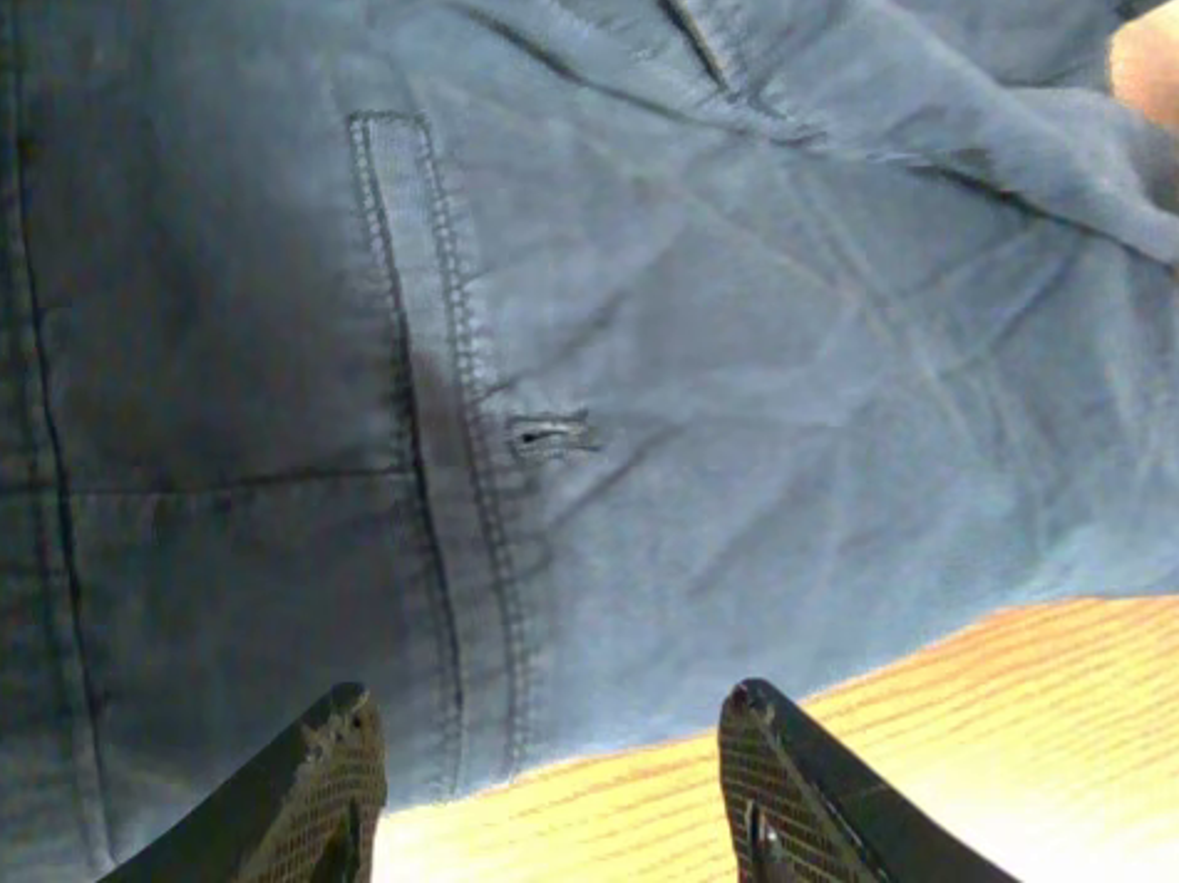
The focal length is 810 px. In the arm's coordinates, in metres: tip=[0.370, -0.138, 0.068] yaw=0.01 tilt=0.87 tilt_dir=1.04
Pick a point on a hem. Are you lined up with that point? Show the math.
Hem: at (475, 608)
Where the gripper would land, going straight down: (418, 702)
Error right in the image ≈ 0.009 m
Error up in the image ≈ 0.015 m
Image right, in the arm's axes = (cos(yaw), sin(yaw)) = (cos(0.01), sin(0.01)) = (1.000, 0.010)
Image up, in the arm's axes = (-sin(yaw), cos(yaw)) = (-0.010, 1.000)
Move = error right * image right + error up * image up = 0.009 * (1.000, 0.010) + 0.015 * (-0.010, 1.000) = (0.009, 0.015) m
New position = tip + move = (0.370, -0.138) + (0.009, 0.015) = (0.379, -0.123) m
Length of the move = sqrt(0.009^2 + 0.015^2) = 0.017 m
Lined up (within 0.02 m)? 0.017 < 0.02, so yes
